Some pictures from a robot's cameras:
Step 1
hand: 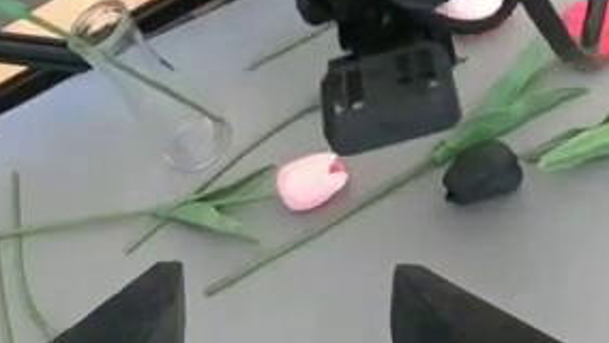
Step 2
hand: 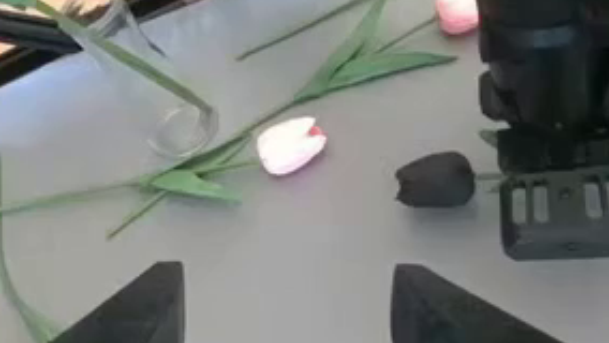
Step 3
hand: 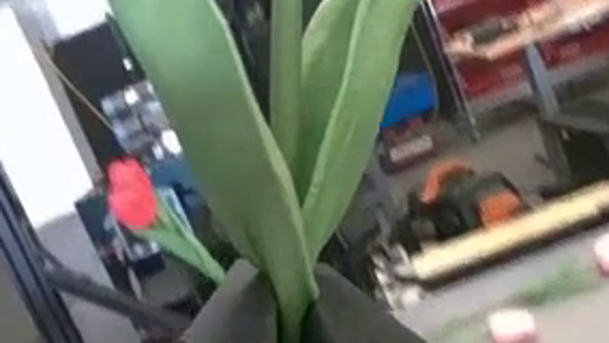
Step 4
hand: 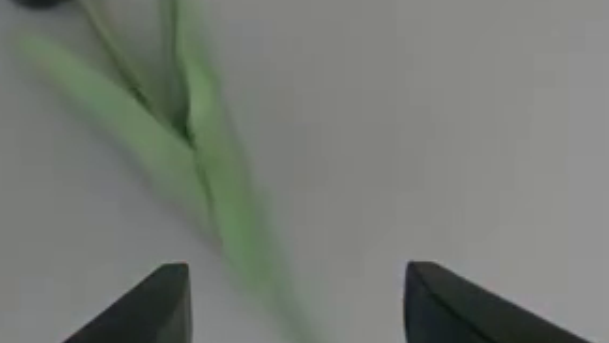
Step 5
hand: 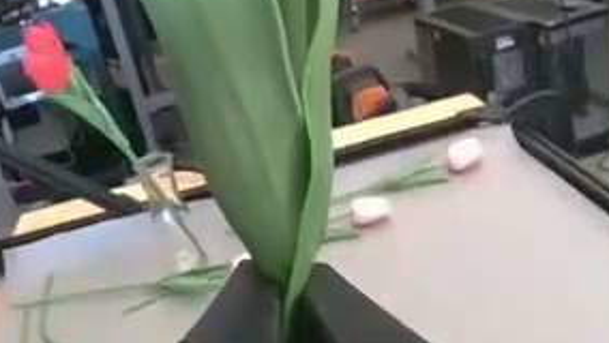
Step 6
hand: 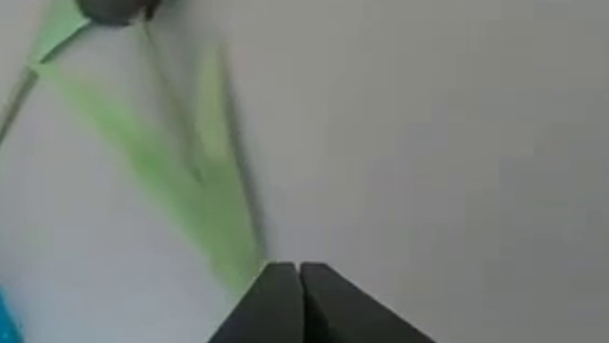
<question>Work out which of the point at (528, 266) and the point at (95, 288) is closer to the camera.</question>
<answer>the point at (528, 266)</answer>
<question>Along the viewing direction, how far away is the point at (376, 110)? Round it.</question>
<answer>20 centimeters</answer>
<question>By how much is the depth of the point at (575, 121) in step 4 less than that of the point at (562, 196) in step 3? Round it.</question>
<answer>209 centimeters</answer>
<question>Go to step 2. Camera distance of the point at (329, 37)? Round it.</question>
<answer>54 centimeters</answer>
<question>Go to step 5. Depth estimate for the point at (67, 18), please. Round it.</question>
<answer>267 centimeters</answer>
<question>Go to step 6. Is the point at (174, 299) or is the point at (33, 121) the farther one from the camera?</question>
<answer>the point at (33, 121)</answer>
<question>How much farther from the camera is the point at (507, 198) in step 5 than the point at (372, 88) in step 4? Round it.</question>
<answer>60 centimeters</answer>
